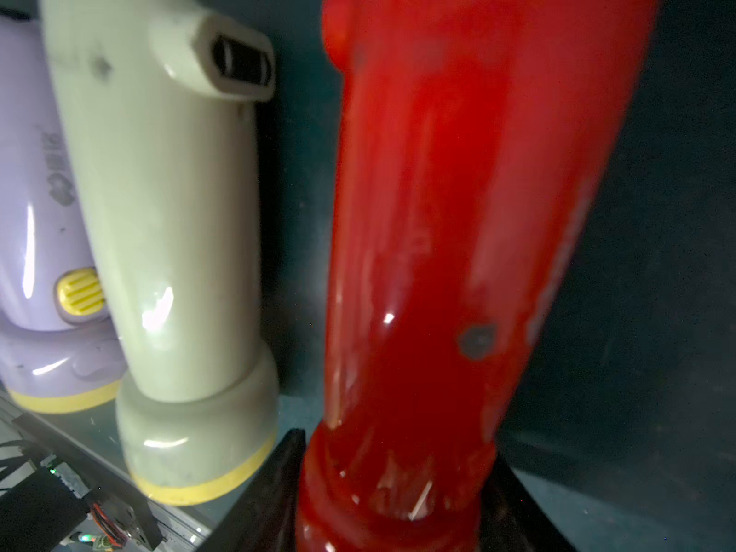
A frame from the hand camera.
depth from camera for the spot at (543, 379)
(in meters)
Roughly 0.080 m from the viewpoint.
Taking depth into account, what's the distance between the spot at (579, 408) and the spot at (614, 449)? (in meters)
Approximately 0.013 m.
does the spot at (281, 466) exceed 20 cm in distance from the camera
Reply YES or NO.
NO
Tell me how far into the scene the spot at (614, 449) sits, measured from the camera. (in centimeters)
Around 7.8 cm.
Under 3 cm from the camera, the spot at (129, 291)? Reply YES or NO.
NO
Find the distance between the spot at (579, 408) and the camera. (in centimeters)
It's 7.8 cm away.
